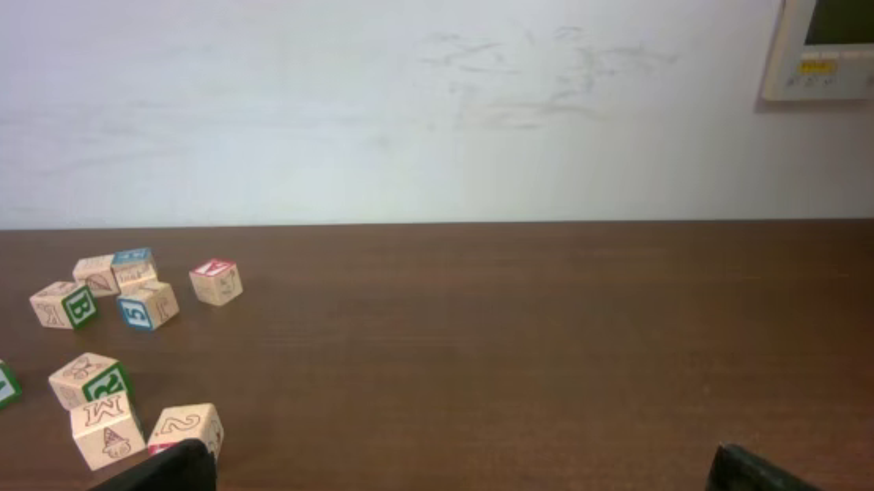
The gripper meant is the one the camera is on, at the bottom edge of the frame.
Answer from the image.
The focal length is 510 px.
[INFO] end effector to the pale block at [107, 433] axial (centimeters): 16.6
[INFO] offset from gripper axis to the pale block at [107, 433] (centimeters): 21.2 left and 13.8 down
